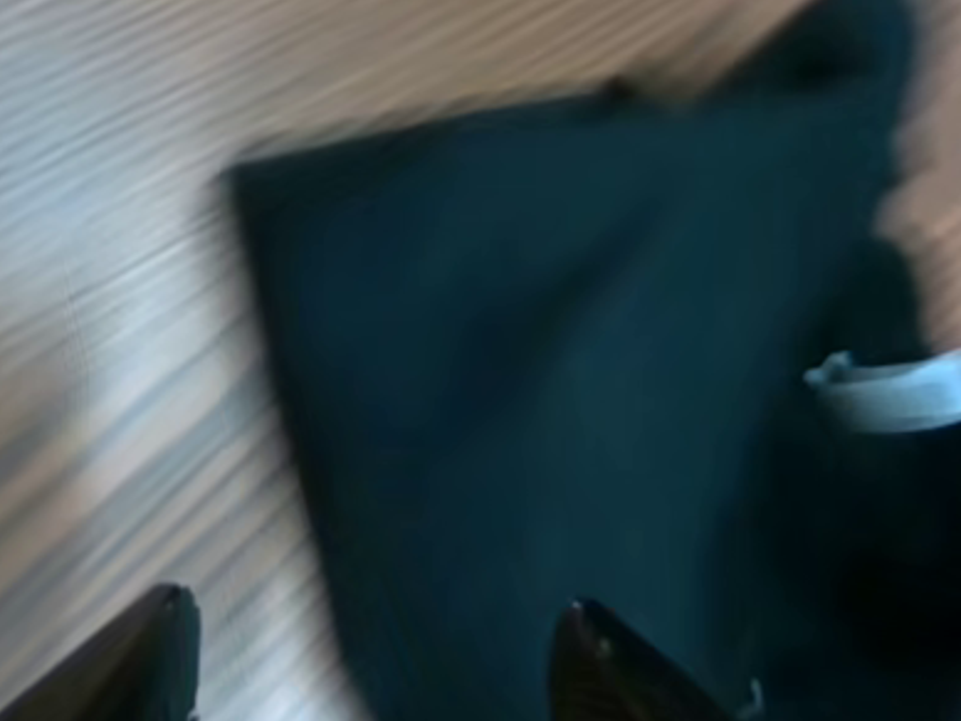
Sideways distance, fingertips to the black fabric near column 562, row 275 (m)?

Maybe 0.050m right.

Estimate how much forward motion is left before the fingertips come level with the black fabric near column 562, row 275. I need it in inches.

5.4in along the approach axis.

